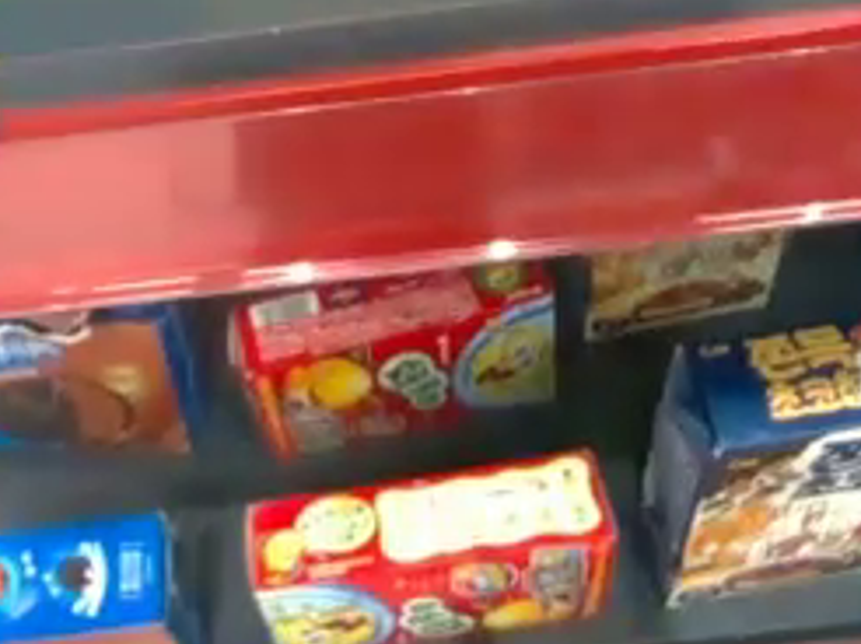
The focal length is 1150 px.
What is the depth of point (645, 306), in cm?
55.4
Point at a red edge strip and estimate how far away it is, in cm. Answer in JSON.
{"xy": [677, 131], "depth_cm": 20.8}
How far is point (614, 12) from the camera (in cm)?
20.8
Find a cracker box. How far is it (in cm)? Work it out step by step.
Location: (428, 558)
Edges: (256, 587), (615, 531)
Size in the image = sqrt((615 - 256)**2 + (587 - 531)**2) = 363 px
Actual size ~ 14.5 cm
Distance from the camera = focal length * actual size / size in the image = 1150 * 14.5 / 363 = 45.9 cm
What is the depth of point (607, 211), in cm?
21.4
